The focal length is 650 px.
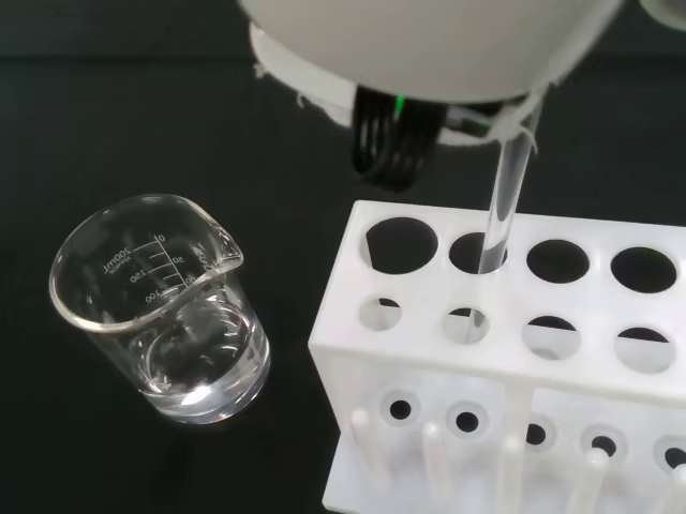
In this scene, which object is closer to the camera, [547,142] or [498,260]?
[498,260]

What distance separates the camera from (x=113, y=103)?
492 millimetres

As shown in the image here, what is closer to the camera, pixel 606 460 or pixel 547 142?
pixel 606 460

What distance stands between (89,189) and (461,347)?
30.7 cm

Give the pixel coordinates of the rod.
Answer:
(502,202)

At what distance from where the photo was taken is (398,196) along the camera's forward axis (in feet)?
1.282

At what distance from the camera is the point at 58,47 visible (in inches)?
21.76

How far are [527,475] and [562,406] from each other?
0.119 feet

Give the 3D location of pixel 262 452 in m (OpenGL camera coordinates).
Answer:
(-0.039, -0.091, -0.305)

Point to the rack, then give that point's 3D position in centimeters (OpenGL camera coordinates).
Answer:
[504, 353], at (5.3, -3.2, -22.1)

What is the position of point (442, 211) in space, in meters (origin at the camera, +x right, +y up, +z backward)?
(0.039, 0.019, -0.265)

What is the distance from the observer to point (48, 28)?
0.574 metres

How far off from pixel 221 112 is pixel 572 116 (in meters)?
0.236

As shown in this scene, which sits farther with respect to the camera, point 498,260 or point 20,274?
point 20,274

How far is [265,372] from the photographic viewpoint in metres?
0.324

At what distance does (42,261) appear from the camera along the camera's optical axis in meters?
0.402

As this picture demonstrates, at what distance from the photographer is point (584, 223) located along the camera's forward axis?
250mm

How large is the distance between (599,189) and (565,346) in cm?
10.7

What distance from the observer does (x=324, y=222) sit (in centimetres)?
38.7
